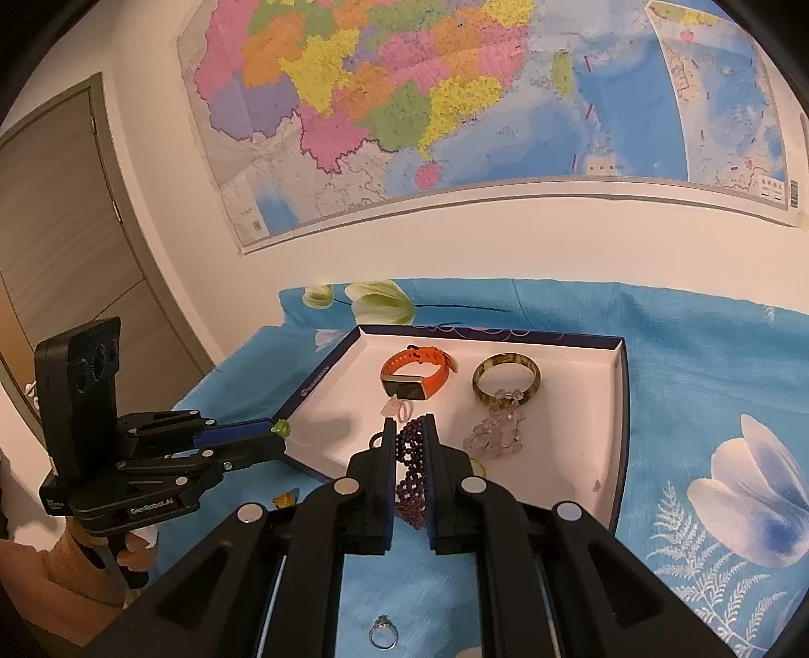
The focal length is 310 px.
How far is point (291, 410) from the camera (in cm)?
29.8
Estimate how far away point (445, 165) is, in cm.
28.7
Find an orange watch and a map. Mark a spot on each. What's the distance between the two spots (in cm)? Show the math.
Orange watch: at (408, 387), depth ≈ 27.7 cm
Map: at (327, 108), depth ≈ 29.6 cm
Difference across the image ≈ 35.4 cm
Depth difference = 29.6 − 27.7 = 1.9 cm
Straight-line distance = √(difference across the image² + depth difference²) = √(35.4² + 1.9²) = 35.5 cm
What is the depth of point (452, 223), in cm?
33.1
